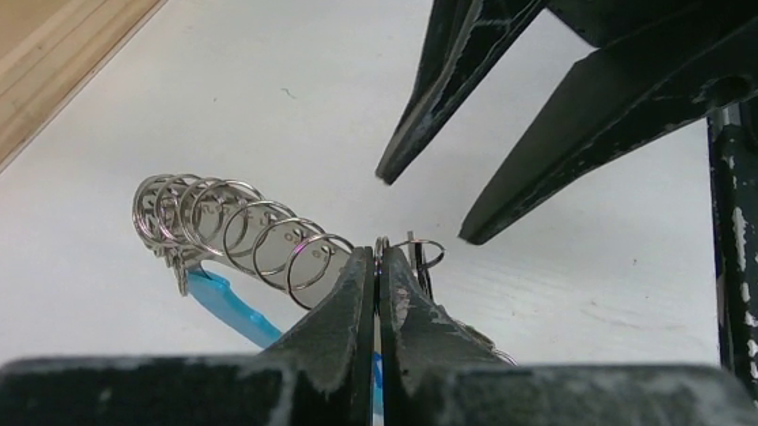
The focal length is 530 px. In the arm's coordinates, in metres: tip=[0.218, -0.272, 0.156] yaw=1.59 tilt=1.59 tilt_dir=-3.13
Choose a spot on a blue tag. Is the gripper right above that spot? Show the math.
Blue tag: at (222, 302)
Where the gripper would land: (406, 422)
Error right in the picture: about -0.065 m
Error up in the picture: about 0.017 m
Picture right, in the arm's axes = (cos(yaw), sin(yaw)) = (cos(1.59), sin(1.59)) = (-0.019, 1.000)
Picture up, in the arm's axes = (-sin(yaw), cos(yaw)) = (-1.000, -0.019)
Move = error right * picture right + error up * picture up = -0.065 * (-0.019, 1.000) + 0.017 * (-1.000, -0.019) = (-0.016, -0.065) m
Target = tip + move = (0.218, -0.272) + (-0.016, -0.065) = (0.202, -0.337) m
Distance to move = sqrt((-0.016)^2 + (-0.065)^2) = 0.067 m
Lined up (within 0.02 m)? 0.067 >= 0.02, so no
